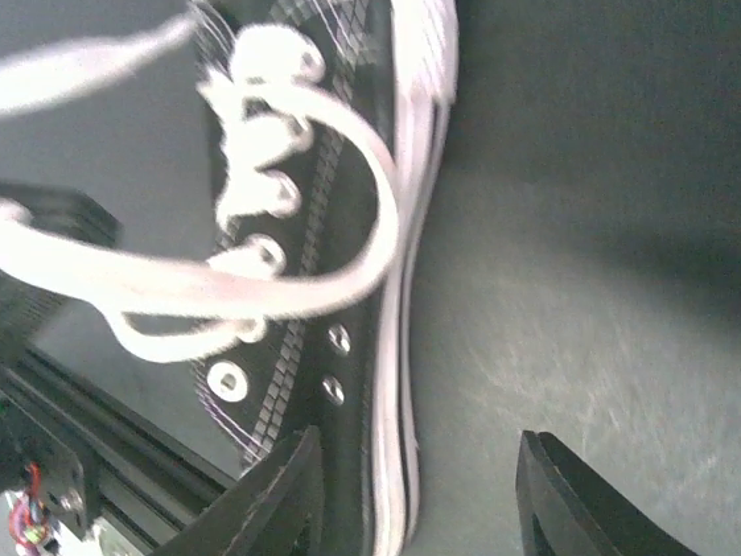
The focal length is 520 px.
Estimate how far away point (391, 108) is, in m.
0.127
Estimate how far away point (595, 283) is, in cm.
13.9
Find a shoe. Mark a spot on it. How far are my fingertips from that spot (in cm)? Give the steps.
Where the fingertips would meet: pixel (420, 459), depth ≈ 9.6 cm
Shoe: pixel (326, 60), depth ≈ 12.4 cm
Ahead = object depth − fingertip depth = 12.4 − 9.6 = 2.8 cm
Right of the fingertips ≈ -2.2 cm
Down from the fingertips ≈ -8.6 cm
Total distance = √(ahead² + right² + down²) = √(2.8² + (-2.2)² + (-8.6)²) = 9.3 cm
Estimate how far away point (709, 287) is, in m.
0.124
